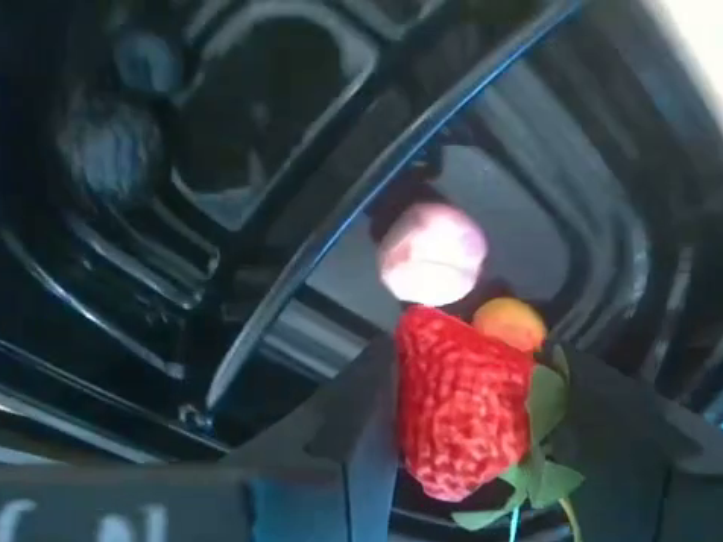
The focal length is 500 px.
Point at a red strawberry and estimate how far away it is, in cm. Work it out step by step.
Pixel: (464, 372)
Edge pixels: (465, 324), (465, 497)
Size in the image = 497 − 324 = 173 px
Actual size ≈ 3.1 cm
Distance = focal length × actual size / size in the image = 500 × 3.1 / 173 = 9.0 cm
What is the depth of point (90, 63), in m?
0.111
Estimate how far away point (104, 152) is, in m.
0.119
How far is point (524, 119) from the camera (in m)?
0.148
